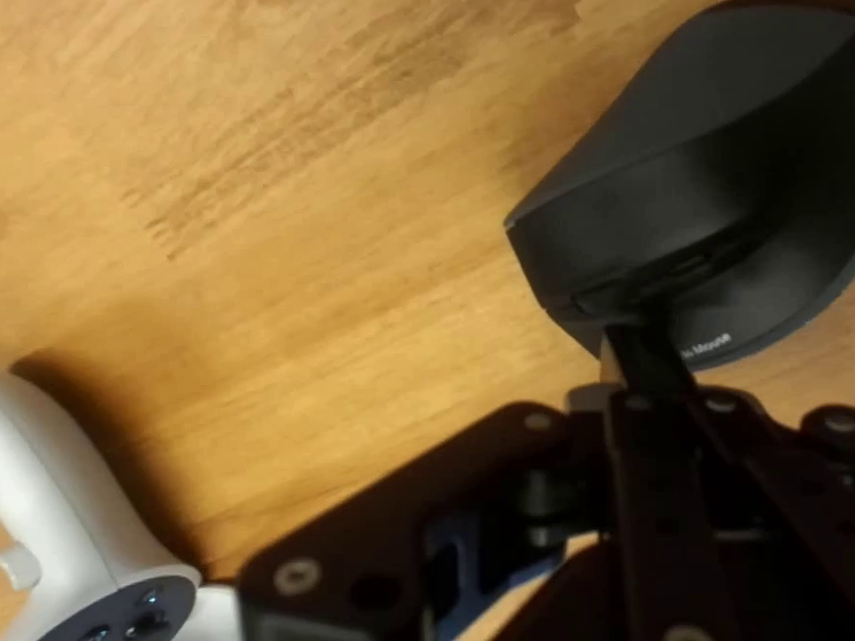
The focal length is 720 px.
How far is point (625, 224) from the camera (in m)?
0.157
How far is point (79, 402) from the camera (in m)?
0.229
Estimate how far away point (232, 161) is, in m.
0.190
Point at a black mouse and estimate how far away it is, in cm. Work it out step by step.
Pixel: (701, 224)
Opposite edges: (630, 81), (850, 278)
Span in the image = sqrt((850 - 630)**2 + (278 - 81)**2) = 295 px
Physical span ~ 6.4 cm
Distance from the camera = focal length * physical span / span in the image = 720 * 6.4 / 295 = 15.6 cm
